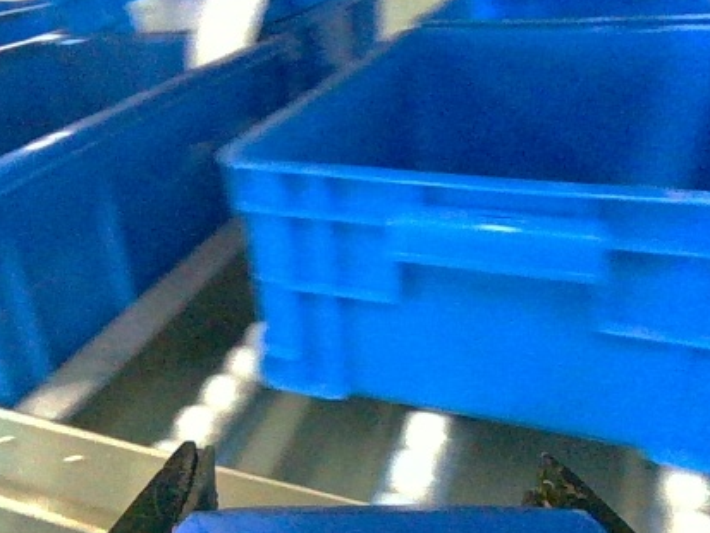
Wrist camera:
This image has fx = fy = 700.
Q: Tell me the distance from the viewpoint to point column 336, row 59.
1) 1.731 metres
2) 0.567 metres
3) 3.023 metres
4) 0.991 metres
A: 4
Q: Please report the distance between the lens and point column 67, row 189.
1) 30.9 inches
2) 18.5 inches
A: 2
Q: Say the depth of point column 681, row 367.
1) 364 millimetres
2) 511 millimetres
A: 1
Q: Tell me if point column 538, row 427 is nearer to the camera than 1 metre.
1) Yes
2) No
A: 1
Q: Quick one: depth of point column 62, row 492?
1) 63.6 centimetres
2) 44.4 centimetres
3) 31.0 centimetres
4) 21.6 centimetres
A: 2
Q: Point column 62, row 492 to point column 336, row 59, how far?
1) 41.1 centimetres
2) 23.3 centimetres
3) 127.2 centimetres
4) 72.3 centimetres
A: 4
